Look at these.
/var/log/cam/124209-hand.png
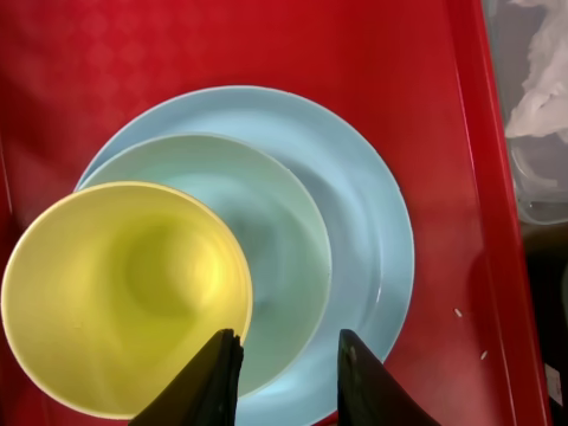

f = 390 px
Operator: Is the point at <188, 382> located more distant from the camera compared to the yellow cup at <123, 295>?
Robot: No.
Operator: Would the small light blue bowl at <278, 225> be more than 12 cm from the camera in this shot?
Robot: Yes.
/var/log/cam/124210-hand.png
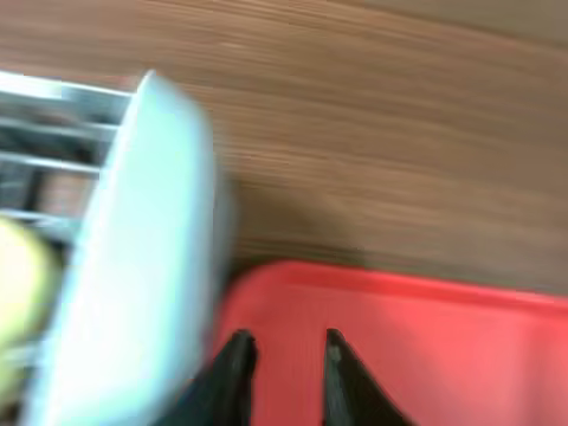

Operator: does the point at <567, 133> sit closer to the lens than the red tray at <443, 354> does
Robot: No.
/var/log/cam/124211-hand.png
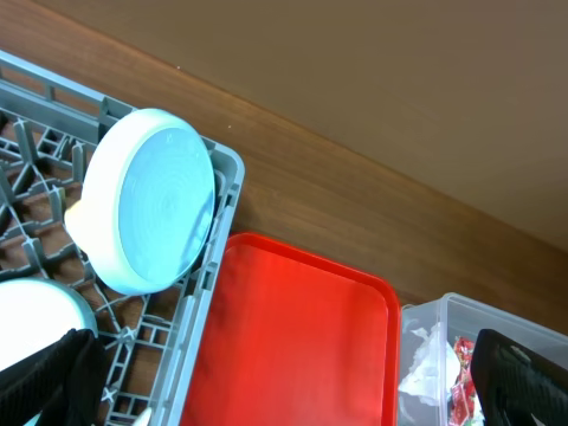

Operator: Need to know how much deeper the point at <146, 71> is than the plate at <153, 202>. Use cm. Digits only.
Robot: 19.1
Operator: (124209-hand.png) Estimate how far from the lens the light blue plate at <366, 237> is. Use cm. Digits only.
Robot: 22.2
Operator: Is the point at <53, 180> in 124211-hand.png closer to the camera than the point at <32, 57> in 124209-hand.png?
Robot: No.
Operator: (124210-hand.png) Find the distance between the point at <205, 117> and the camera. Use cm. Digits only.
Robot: 27.8
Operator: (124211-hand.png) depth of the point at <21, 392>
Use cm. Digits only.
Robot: 6.8
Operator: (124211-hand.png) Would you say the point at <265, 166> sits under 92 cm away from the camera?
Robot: Yes.
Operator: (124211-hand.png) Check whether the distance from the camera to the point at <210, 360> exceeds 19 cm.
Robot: Yes.
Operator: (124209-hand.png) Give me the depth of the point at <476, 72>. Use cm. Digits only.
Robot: 24.1
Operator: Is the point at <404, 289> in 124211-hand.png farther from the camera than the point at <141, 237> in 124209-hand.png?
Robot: Yes.
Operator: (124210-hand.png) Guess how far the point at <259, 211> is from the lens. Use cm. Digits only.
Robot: 26.7
